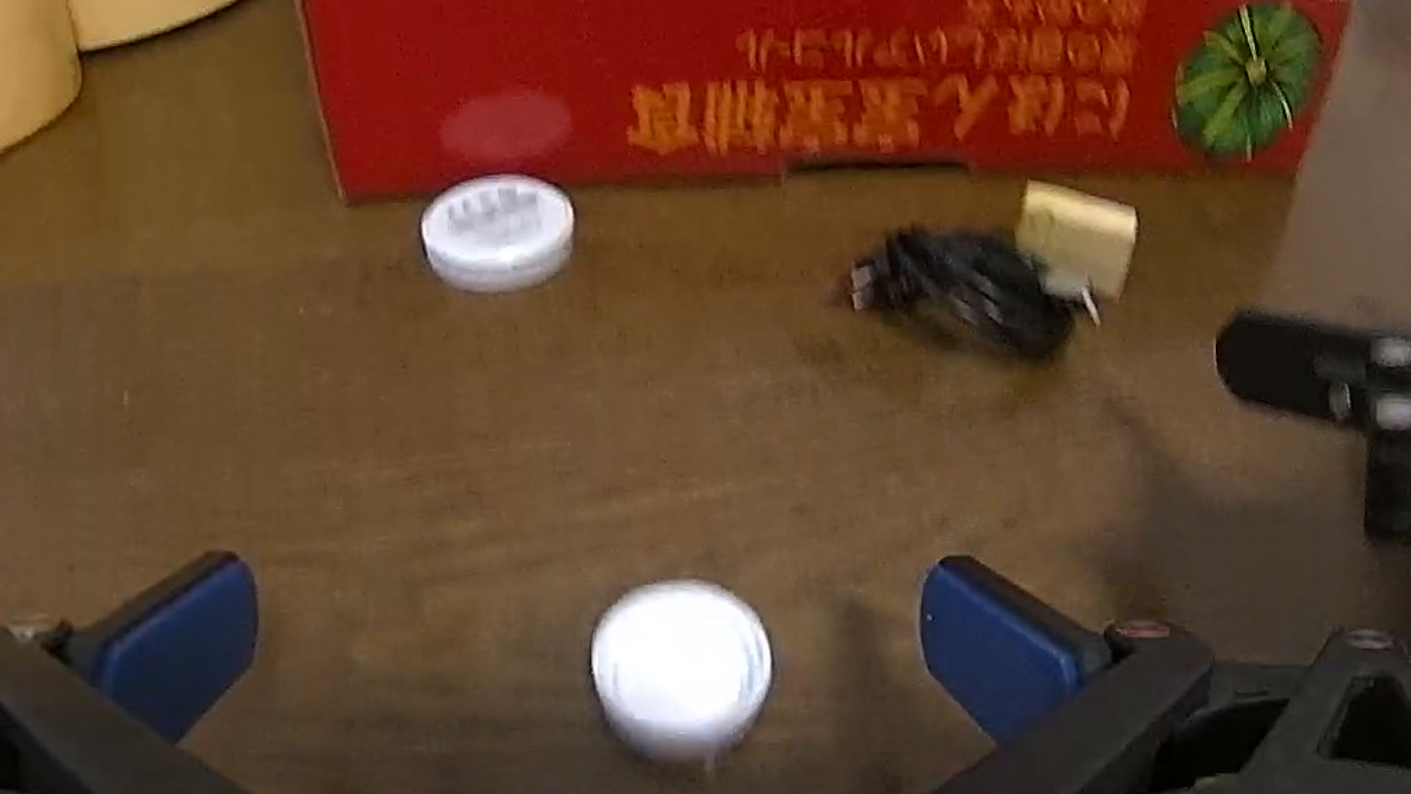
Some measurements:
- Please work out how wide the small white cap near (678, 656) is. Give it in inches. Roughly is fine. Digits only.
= 1
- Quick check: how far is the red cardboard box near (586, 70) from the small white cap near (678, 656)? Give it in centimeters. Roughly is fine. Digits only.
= 16
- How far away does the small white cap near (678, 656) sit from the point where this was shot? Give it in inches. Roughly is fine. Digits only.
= 6
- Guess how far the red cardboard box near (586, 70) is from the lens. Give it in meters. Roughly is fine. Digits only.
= 0.27
